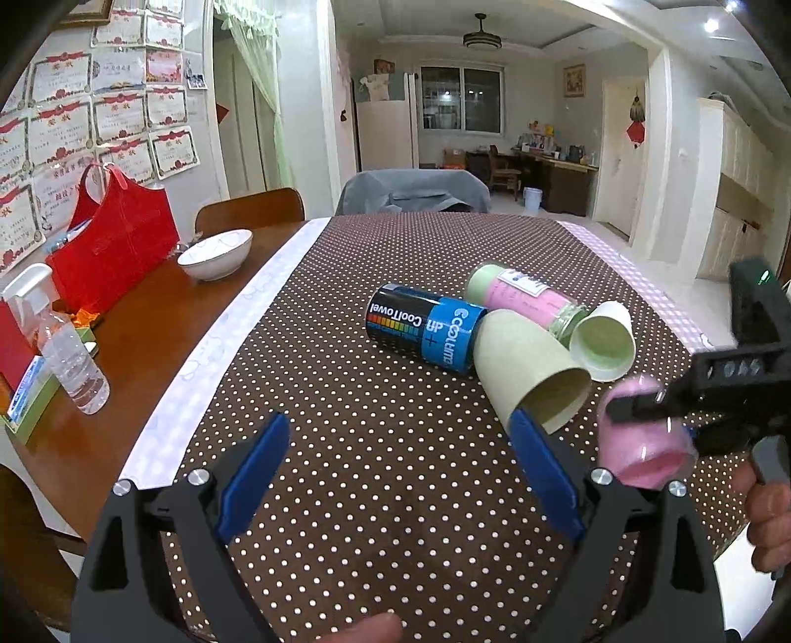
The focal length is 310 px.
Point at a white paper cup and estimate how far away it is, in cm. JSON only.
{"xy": [602, 344], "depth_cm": 27.2}
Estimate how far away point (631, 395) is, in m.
0.14
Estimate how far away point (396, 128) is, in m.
3.15
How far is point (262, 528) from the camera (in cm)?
17.2
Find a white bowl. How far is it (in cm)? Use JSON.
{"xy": [207, 264], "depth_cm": 47.0}
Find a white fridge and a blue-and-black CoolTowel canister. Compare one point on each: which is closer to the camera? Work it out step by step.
White fridge: at (385, 119), depth ~ 307.1 cm
Blue-and-black CoolTowel canister: at (435, 327), depth ~ 26.6 cm
Comparison: 26.6 < 307.1
Closer to the camera: blue-and-black CoolTowel canister
